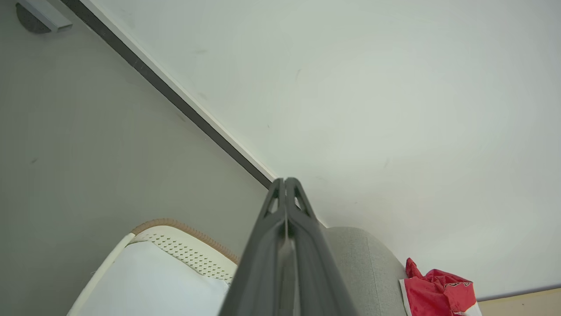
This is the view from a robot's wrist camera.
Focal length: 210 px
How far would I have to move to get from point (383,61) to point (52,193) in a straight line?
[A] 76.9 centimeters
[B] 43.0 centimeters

[A] 76.9 centimeters

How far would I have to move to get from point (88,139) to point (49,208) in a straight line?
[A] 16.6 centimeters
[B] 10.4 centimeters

[A] 16.6 centimeters

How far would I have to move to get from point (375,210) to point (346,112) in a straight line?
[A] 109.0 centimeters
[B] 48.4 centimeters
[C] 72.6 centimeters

[B] 48.4 centimeters

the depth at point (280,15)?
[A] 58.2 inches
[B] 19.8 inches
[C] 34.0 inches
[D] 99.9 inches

[B] 19.8 inches

